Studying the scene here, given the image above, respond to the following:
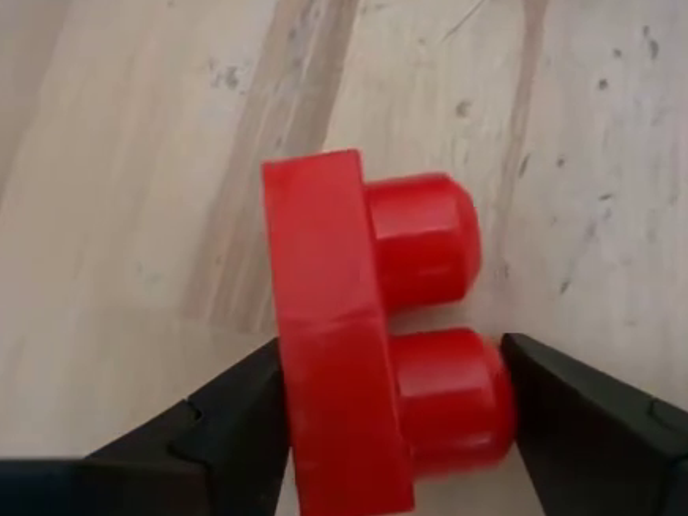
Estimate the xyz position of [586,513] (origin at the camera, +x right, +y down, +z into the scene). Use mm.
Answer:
(35, 37, 73)

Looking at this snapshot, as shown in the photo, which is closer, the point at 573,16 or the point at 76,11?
the point at 573,16

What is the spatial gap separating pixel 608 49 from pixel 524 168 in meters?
0.035

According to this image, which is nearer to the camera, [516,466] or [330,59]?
[516,466]

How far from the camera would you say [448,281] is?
3.67 inches

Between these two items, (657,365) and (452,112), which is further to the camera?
(452,112)

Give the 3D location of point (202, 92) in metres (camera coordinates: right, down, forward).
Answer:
(-0.038, -0.044, 0.137)

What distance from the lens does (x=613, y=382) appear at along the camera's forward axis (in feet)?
0.256

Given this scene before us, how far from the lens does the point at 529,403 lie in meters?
0.090

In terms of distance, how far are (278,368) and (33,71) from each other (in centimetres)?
12.6

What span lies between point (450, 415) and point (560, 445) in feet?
0.058

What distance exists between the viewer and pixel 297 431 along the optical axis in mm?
83

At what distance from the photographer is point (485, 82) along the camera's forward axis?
0.122 m

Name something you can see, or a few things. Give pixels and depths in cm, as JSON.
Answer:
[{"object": "red brick", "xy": [371, 335], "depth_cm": 8.4}]

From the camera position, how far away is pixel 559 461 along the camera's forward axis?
80mm

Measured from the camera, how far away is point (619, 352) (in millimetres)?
104

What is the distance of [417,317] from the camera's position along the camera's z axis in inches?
4.46

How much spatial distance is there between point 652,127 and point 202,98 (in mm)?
110
